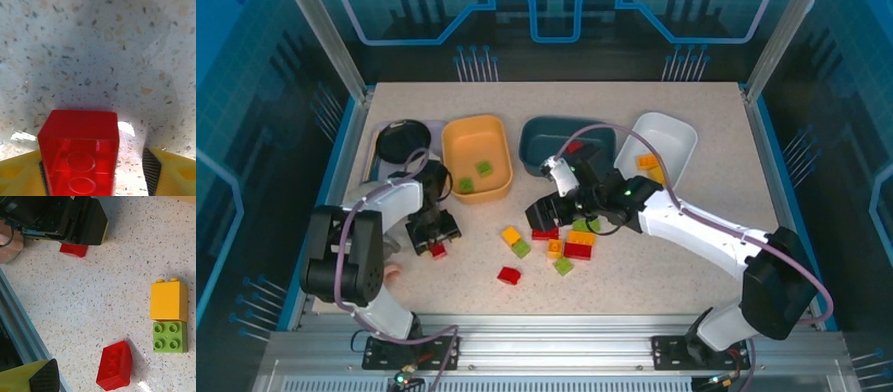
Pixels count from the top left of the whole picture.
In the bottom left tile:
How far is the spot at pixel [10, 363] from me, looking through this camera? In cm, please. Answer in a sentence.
The distance from the camera to the spot at pixel [10, 363] is 39.2 cm.

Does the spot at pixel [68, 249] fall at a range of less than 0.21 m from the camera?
no

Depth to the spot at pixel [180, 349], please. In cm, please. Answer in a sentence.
Measured from the camera, the spot at pixel [180, 349] is 22.6 cm away.

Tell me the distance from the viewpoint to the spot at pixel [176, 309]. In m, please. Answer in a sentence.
The estimated depth of the spot at pixel [176, 309] from the camera is 0.223 m.

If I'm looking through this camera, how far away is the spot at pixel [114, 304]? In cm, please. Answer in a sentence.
From the lens, the spot at pixel [114, 304] is about 30.6 cm away.

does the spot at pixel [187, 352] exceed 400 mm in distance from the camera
no

